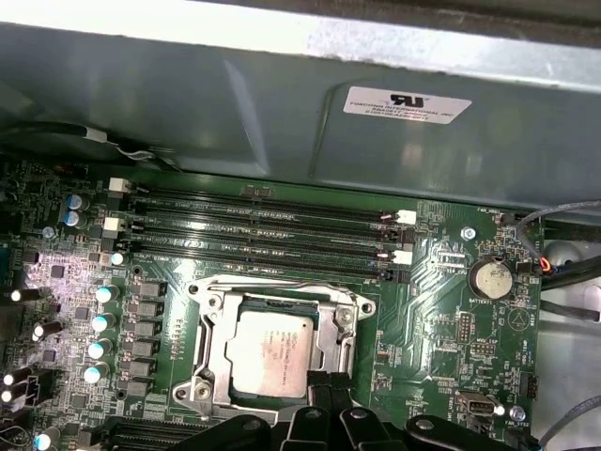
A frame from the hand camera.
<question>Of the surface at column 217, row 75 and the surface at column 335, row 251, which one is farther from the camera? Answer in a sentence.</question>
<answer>When the surface at column 335, row 251 and the surface at column 217, row 75 are compared by camera distance, the farther is the surface at column 335, row 251.</answer>
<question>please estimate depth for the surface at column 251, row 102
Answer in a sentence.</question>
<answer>Measured from the camera, the surface at column 251, row 102 is 10.8cm away.</answer>
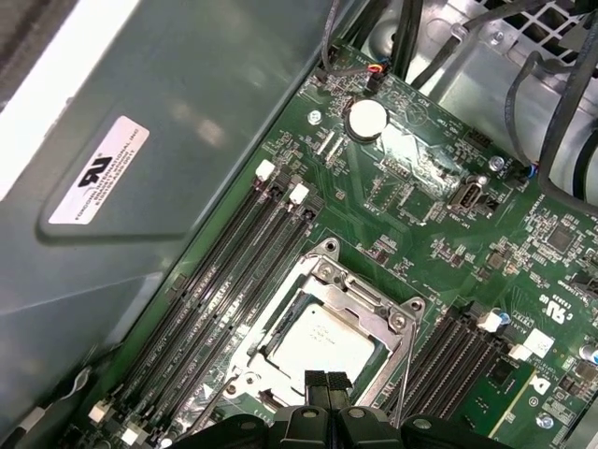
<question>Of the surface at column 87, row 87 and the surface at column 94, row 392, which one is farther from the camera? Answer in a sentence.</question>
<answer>When the surface at column 94, row 392 and the surface at column 87, row 87 are compared by camera distance, the farther is the surface at column 94, row 392.</answer>
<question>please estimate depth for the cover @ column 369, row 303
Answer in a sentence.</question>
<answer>Measured from the camera, the cover @ column 369, row 303 is 19.3cm away.</answer>
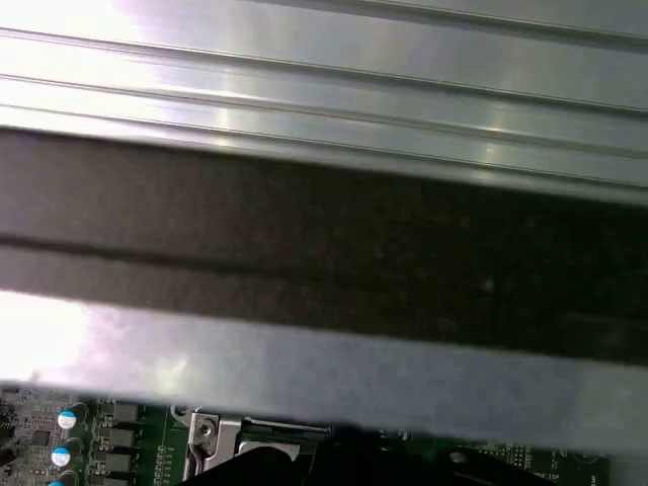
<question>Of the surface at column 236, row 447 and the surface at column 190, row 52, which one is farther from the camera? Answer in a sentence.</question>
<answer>When the surface at column 190, row 52 and the surface at column 236, row 447 are compared by camera distance, the farther is the surface at column 190, row 52.</answer>
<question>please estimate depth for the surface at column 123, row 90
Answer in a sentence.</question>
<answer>Measured from the camera, the surface at column 123, row 90 is 19.5cm away.</answer>
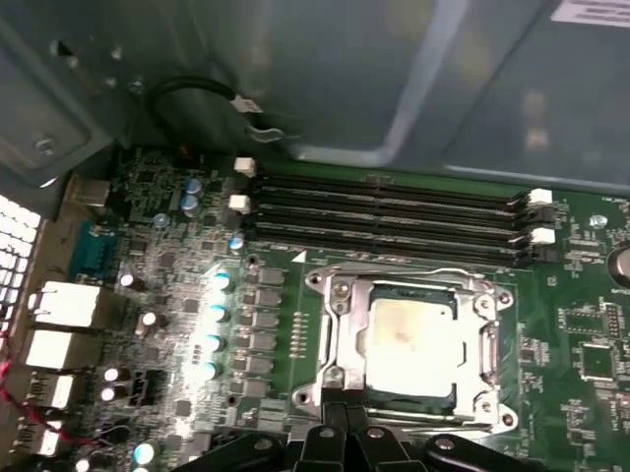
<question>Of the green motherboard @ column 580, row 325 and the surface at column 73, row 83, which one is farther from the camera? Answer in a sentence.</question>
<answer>When the surface at column 73, row 83 and the green motherboard @ column 580, row 325 are compared by camera distance, the farther is the green motherboard @ column 580, row 325.</answer>
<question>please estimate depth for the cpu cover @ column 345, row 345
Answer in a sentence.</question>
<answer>Measured from the camera, the cpu cover @ column 345, row 345 is 17.9cm away.</answer>
